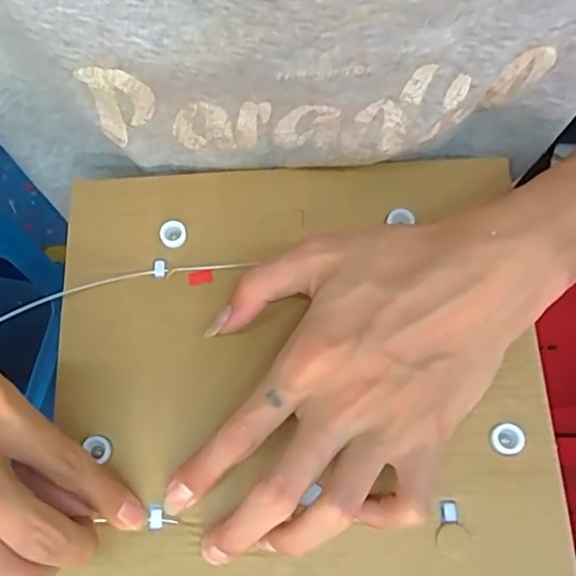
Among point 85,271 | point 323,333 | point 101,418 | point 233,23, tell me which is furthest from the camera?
point 85,271

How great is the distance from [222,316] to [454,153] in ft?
0.493

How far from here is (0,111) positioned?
10.25 inches

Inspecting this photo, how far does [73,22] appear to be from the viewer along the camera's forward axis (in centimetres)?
19.6

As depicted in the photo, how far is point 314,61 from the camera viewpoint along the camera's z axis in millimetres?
205

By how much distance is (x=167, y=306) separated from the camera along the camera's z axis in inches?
10.14

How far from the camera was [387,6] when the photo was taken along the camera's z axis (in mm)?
186

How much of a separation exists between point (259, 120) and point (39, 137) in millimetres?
117

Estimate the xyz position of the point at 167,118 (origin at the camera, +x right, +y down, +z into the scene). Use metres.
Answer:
(-0.055, -0.075, 0.251)

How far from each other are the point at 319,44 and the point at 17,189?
128.8 centimetres

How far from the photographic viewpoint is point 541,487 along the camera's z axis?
0.231 metres

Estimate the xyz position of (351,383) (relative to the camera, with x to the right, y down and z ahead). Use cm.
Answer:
(2.4, 3.7, 20.9)

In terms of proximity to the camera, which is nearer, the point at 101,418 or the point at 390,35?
the point at 390,35

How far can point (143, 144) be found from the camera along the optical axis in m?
0.271

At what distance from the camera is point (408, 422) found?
212 millimetres

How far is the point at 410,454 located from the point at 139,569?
12.1 centimetres

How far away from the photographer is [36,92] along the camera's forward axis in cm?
26.5

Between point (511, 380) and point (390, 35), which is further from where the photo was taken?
point (511, 380)

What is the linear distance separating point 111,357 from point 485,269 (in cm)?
16.4

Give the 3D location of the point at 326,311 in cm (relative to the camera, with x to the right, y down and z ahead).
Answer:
(1.5, 1.0, 21.8)

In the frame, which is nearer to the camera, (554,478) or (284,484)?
(284,484)

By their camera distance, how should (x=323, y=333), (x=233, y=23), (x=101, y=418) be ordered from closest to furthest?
(x=233, y=23) < (x=323, y=333) < (x=101, y=418)
